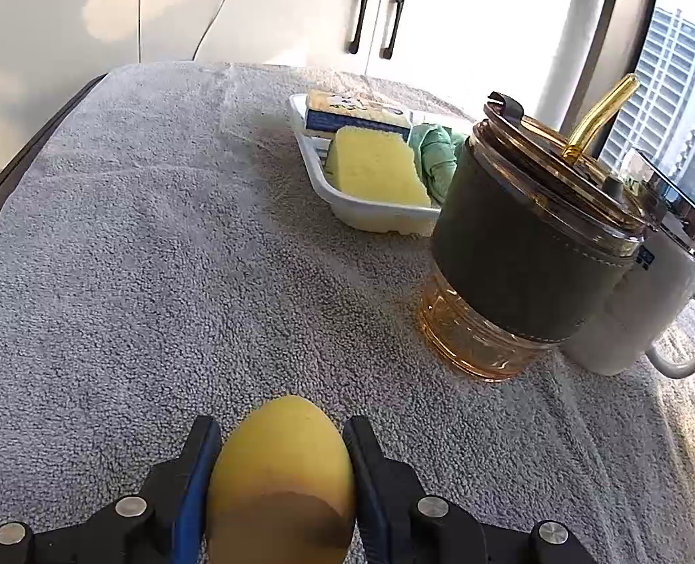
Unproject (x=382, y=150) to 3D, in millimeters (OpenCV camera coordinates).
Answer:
(25, -85, 257)

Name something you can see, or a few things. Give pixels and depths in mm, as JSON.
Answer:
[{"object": "dark-sleeved amber tumbler", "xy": [522, 258], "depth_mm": 141}, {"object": "yellow egg-shaped sponge", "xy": [280, 498], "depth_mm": 80}, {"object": "white tray", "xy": [352, 202], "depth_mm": 220}, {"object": "grey towel", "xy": [123, 312], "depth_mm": 171}]

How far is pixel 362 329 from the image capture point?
195 mm

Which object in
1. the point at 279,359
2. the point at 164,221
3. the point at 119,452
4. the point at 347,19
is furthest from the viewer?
the point at 347,19

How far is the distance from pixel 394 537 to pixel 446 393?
116mm

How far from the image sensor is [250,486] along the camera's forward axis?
0.081 meters

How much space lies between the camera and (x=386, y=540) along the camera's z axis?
6.9cm

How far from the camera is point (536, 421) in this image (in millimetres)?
182

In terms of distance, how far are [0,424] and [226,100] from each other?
0.370m

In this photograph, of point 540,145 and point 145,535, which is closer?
point 145,535

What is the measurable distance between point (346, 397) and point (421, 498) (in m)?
0.089

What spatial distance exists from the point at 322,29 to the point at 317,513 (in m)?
0.687

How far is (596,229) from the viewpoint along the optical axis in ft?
0.410

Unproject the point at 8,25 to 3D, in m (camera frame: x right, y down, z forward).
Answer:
(-0.520, -0.455, 0.401)

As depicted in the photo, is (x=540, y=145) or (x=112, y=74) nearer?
(x=540, y=145)

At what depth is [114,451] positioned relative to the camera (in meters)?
0.123

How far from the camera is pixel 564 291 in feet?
0.465

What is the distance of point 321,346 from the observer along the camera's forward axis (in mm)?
183
